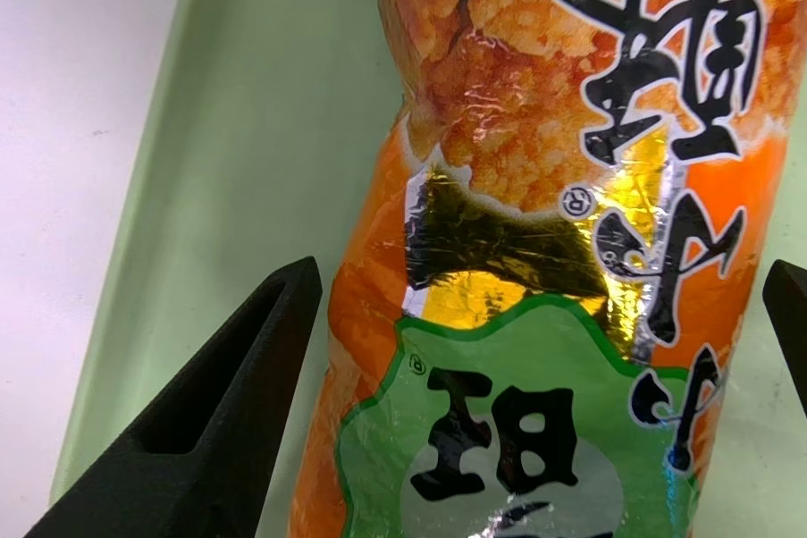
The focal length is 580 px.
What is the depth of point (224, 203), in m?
0.14
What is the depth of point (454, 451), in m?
0.10
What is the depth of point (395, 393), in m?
0.10
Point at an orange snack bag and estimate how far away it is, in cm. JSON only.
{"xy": [539, 298], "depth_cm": 8.7}
